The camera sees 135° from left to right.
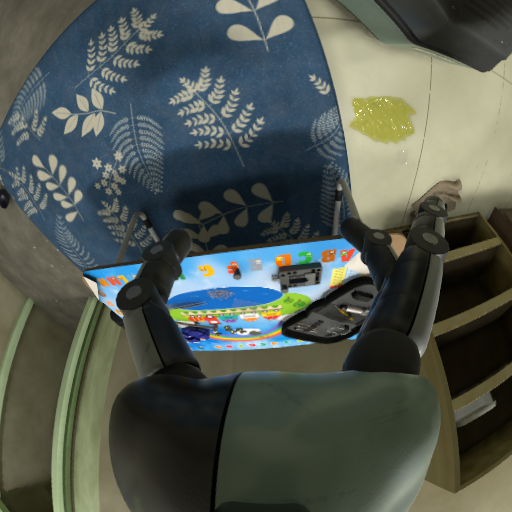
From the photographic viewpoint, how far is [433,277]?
49 millimetres

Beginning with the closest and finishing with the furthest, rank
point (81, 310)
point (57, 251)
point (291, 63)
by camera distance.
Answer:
point (291, 63)
point (57, 251)
point (81, 310)

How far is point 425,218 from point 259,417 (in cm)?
9.6

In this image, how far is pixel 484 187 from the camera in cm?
53.0

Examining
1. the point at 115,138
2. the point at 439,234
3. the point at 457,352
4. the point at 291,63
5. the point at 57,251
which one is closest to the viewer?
the point at 439,234

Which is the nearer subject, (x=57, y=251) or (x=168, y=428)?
(x=168, y=428)

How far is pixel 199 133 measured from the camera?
15.94 inches

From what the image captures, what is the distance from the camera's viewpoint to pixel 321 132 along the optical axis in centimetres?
40.6

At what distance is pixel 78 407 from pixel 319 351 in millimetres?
1248

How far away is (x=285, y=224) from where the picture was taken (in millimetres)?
601

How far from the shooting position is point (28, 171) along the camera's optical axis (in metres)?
0.381

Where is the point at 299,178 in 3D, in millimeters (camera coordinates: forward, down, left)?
(494, -186, -104)

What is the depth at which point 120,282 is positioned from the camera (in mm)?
341

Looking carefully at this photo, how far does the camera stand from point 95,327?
3.260ft

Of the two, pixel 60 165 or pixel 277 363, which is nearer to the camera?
pixel 60 165

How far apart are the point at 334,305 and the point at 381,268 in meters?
0.324

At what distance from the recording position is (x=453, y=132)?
0.410 meters

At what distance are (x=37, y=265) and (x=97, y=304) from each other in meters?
0.490

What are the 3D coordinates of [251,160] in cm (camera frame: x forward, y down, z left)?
(45.9, -21.5, 1.0)

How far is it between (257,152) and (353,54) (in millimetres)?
355

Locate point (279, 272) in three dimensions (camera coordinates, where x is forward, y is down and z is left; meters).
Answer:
(0.305, 0.023, -0.033)

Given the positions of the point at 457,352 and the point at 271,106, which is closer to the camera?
the point at 271,106

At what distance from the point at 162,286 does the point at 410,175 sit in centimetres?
76.5
